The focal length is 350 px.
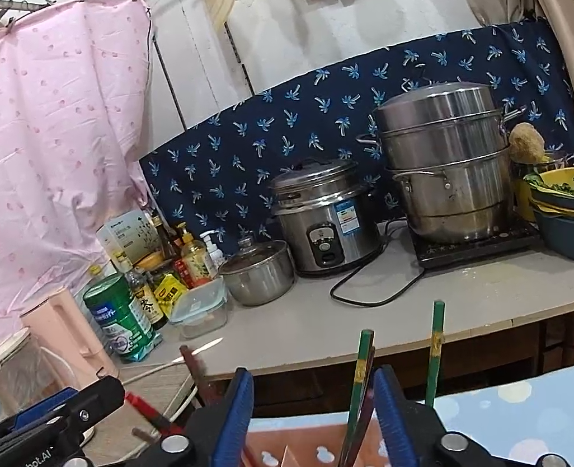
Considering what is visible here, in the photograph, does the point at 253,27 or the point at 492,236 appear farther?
the point at 253,27

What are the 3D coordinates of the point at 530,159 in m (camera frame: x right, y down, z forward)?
(0.562, -0.200, 0.661)

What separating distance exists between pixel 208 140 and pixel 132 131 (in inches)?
11.71

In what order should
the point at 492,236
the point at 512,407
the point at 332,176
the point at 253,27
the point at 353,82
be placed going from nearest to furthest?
the point at 512,407
the point at 492,236
the point at 332,176
the point at 353,82
the point at 253,27

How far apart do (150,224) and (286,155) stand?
21.46 inches

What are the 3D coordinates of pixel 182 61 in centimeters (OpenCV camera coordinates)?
(-39.2, -65.0, 113.8)

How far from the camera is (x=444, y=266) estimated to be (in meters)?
0.685

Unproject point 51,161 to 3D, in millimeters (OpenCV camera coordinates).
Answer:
(-696, -243, 845)

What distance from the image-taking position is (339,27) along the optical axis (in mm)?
992

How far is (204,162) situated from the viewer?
3.724 feet

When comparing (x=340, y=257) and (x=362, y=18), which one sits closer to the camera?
(x=340, y=257)

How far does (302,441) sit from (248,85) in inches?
43.66

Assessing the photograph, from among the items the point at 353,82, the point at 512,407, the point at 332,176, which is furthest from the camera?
the point at 353,82

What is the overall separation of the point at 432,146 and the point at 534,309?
13.76 inches

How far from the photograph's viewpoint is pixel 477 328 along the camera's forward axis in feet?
1.514

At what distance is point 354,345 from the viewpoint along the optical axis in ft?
1.780

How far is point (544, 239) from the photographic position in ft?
1.924

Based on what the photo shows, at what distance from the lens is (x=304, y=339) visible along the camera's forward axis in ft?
2.022

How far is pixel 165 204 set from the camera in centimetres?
122.7

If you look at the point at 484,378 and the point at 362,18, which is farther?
the point at 362,18

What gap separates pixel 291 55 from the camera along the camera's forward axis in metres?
1.057

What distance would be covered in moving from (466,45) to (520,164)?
0.411 metres

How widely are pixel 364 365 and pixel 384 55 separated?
92.8 centimetres
